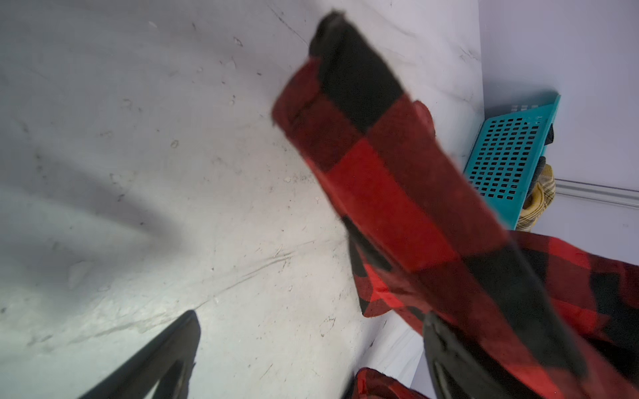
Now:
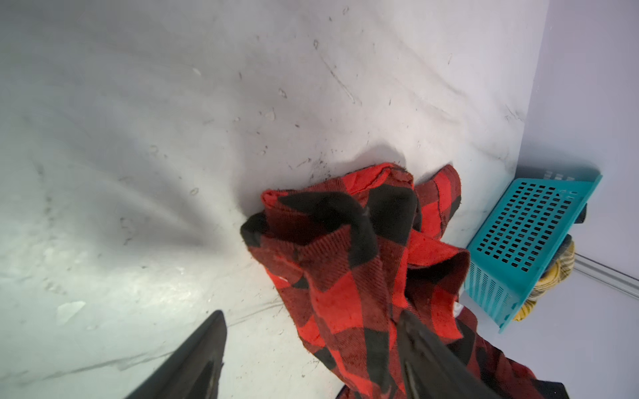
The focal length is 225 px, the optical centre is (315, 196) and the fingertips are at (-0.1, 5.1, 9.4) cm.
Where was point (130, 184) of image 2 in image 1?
[112, 138]
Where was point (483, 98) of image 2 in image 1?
[434, 38]
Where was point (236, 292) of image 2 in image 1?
[236, 247]
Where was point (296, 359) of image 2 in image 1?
[311, 317]
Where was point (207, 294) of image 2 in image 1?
[209, 250]
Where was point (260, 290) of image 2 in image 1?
[260, 244]
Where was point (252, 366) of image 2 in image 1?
[270, 326]
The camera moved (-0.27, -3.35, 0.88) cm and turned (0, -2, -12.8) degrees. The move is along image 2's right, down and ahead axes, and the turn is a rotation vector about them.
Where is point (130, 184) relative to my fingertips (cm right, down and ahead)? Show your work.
Same point in image 1: (112, 138)
Lens distortion: small
With the camera's turn undone = (112, 138) rotated by (0, 2, 12.8) degrees = (143, 98)
Parallax in y = 98 − 184 = -86 px
Pixels from centre = 98 − 196 = -98 px
Depth = (focal length × move down − pixels from centre × move ahead) ÷ parallax = (225 × (-3.35) − (-98) × 0.88) ÷ (-86) = (-753.75 − (-86.24)) ÷ (-86) = -667.51 ÷ (-86) = 7.8 cm
Right of the camera = (x − centre x) × depth ÷ focal length = (130 − 315) × 7.8 ÷ 225 = -6.4 cm
Down from the camera = (y − centre y) × depth ÷ focal length = (184 − 196) × 7.8 ÷ 225 = -0.4 cm
From the fingertips = (right, down, depth) − fingertips = (-6.4, -0.4, 7.8) − (-0.1, 5.1, 9.4) = (-6.3, -5.5, -1.6) cm
Between the fingers? no
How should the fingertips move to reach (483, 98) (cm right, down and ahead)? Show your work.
Same point in image 1: (434, 38)
Lens distortion: small, but non-square pixels can throw off triangulation
Depth ≈ 23.4 cm
Right of the camera ≈ 17.6 cm
Down from the camera ≈ -9.6 cm
From the fingertips = (right, down, depth) − fingertips = (17.6, -9.6, 23.4) − (-0.1, 5.1, 9.4) = (17.7, -14.7, 14.0) cm
Between the fingers? no
